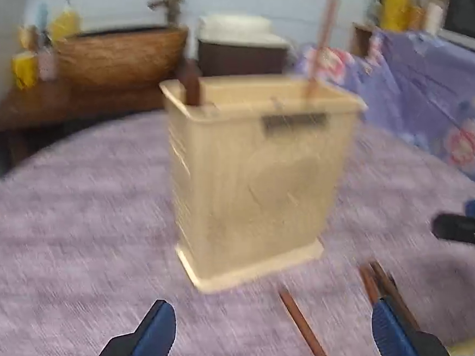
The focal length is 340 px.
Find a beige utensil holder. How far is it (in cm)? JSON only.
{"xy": [252, 177], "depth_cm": 22.5}
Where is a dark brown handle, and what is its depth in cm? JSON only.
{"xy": [192, 85], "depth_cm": 22.2}
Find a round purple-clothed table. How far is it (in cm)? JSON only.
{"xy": [56, 231], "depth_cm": 30.1}
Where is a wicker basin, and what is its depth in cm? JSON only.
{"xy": [121, 55], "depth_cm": 64.4}
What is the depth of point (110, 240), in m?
0.305
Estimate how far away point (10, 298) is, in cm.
22.3
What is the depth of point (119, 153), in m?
0.448
